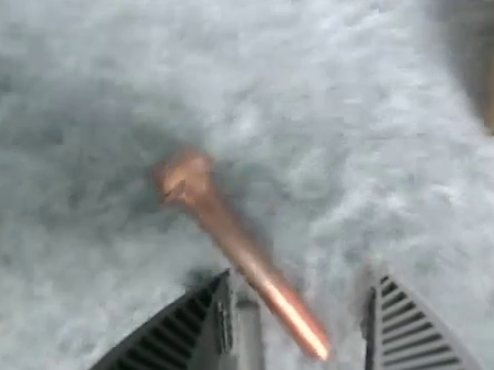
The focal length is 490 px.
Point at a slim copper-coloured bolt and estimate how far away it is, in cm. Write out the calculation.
Location: (183, 181)
Opposite edges: (172, 159), (293, 337)
Size in the image = sqrt((293 - 172)^2 + (337 - 159)^2) = 215 px
Actual size ≈ 6.7 cm
Depth = focal length * actual size / size in the image = 490 * 6.7 / 215 = 15.3 cm
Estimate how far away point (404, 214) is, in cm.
17.2
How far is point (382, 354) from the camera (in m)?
0.098
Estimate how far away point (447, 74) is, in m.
0.180
